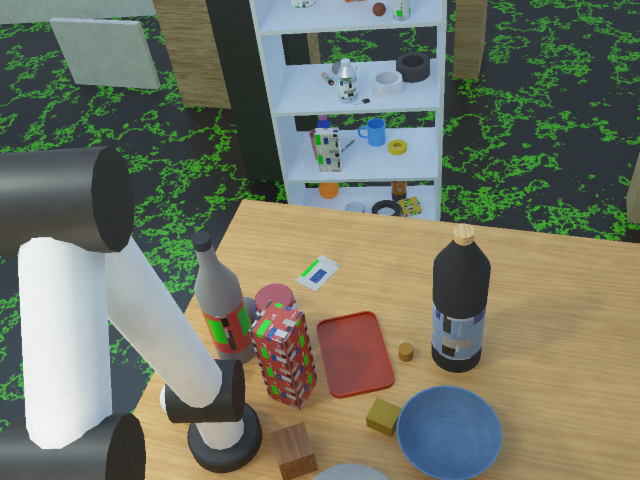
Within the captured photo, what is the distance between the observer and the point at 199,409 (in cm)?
97.3

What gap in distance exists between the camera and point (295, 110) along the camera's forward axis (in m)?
2.198

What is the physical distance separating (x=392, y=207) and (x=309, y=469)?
5.614 ft

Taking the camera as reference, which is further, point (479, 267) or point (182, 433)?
point (182, 433)

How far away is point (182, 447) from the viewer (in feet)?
3.689

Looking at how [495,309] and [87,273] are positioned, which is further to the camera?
[495,309]

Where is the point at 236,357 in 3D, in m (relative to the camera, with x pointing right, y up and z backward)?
(-0.152, -0.214, -1.210)

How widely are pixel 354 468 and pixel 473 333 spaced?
0.951 ft

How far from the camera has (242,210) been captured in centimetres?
152.7

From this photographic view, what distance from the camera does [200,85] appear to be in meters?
3.265

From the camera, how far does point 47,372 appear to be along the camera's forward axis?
1.817ft

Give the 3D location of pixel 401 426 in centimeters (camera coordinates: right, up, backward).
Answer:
(13.1, -29.9, -106.3)

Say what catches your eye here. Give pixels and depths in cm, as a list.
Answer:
- cylinder (405,352): 118.1 cm
- bowl (449,433): 108.7 cm

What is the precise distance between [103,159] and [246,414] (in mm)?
664

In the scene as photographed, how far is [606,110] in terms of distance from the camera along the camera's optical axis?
117.96 inches

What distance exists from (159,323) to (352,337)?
558 millimetres

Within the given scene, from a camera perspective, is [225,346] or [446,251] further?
[225,346]

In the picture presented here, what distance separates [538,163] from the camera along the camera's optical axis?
279.5cm
